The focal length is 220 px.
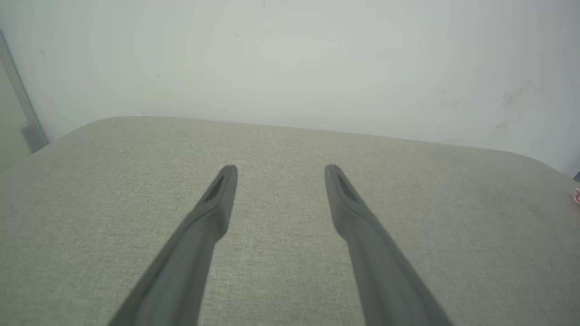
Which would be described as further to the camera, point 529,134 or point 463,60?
point 529,134

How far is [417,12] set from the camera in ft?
1.742

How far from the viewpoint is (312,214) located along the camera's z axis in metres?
0.262

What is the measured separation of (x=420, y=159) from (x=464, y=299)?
26.5 cm

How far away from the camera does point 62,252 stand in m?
0.190

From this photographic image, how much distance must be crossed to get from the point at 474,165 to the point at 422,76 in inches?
11.91

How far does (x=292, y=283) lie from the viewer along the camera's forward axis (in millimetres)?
192

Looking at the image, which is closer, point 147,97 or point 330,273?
point 330,273

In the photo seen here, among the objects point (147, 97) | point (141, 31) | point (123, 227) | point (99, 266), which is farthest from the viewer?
point (147, 97)

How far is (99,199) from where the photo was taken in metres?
0.245

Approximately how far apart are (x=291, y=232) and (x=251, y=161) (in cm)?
13.9

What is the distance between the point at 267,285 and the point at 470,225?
265mm

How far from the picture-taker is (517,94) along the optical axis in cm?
64.0

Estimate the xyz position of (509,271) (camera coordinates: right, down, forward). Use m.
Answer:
(0.240, 0.128, 0.225)

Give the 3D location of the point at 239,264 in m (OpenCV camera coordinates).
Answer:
(-0.044, 0.101, 0.201)

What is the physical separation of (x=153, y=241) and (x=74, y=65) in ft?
2.157

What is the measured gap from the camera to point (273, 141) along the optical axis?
0.418 meters

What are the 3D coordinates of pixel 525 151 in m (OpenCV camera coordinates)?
(0.836, -0.007, 0.741)

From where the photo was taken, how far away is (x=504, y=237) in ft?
0.861

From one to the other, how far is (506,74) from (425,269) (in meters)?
0.714

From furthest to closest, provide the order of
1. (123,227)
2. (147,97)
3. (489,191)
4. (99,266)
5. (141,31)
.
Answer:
(147,97) > (141,31) > (489,191) > (123,227) > (99,266)

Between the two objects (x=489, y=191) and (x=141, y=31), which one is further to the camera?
(x=141, y=31)

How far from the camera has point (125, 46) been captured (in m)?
0.551
